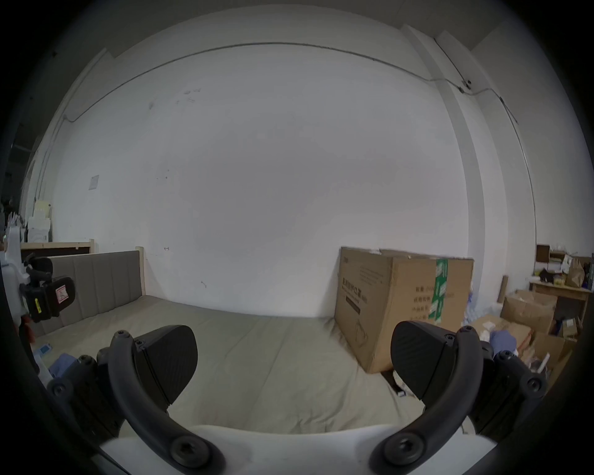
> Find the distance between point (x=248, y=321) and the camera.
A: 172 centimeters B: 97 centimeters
B
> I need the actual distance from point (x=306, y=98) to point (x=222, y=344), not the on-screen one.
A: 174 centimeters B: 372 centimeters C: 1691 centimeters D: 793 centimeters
A
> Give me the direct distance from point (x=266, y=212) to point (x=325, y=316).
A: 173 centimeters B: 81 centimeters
B
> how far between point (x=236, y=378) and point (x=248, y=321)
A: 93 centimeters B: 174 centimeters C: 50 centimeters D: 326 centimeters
C
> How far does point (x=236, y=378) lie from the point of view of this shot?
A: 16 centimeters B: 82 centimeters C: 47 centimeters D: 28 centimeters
C
